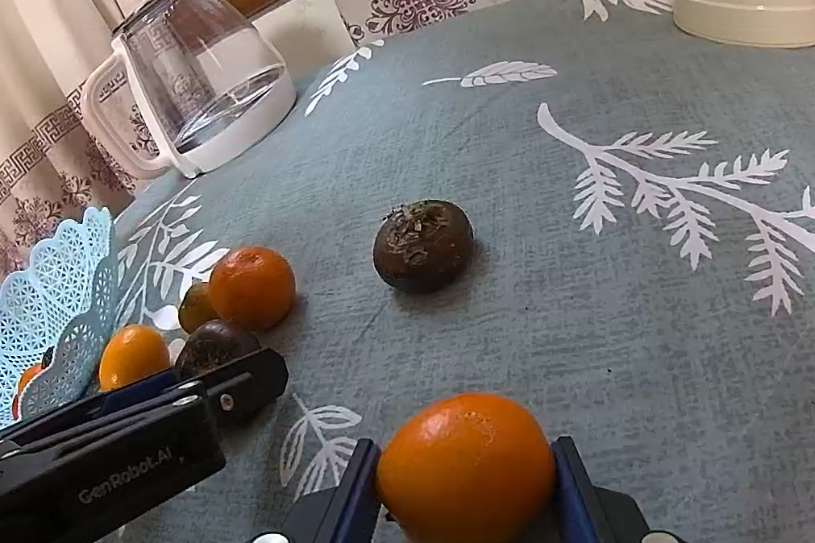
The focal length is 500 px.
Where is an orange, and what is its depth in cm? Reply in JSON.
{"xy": [467, 474], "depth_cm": 10.0}
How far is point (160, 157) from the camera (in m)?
0.407
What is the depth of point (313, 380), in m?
0.183
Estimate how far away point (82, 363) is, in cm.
22.9
